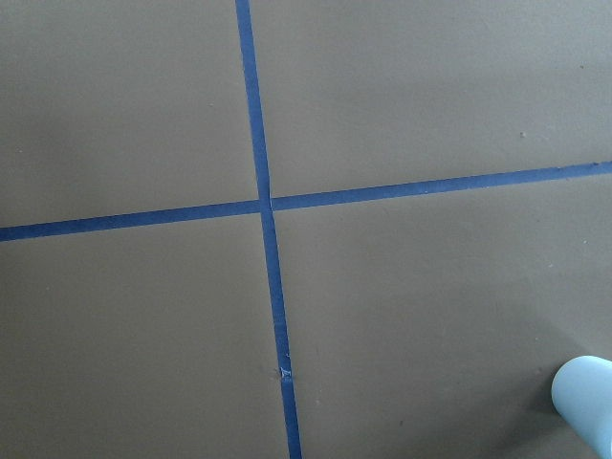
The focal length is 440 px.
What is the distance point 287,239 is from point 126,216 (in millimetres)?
122

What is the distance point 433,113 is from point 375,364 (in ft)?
0.666

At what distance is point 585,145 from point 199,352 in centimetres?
34.7

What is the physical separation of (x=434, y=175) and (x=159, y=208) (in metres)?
0.213

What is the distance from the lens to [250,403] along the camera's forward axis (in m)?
0.351

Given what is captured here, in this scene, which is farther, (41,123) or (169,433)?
(169,433)

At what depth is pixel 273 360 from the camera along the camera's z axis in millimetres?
350

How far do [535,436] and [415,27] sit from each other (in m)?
0.345

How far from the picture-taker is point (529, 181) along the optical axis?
1.161 feet

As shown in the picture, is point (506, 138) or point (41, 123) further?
point (506, 138)

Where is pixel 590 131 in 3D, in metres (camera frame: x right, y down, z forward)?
(0.227, -0.080, 0.354)

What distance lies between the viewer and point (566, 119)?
1.155ft

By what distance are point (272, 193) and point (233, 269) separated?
0.065 metres

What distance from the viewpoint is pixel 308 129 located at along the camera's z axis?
339 millimetres

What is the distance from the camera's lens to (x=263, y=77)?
335 millimetres

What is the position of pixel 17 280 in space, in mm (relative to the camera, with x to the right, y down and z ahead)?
(-217, 36, 333)

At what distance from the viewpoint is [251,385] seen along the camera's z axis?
35.0cm

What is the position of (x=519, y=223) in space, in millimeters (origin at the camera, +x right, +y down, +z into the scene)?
(170, -7, 355)

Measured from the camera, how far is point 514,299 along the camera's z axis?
359mm

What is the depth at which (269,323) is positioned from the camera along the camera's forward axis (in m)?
0.348
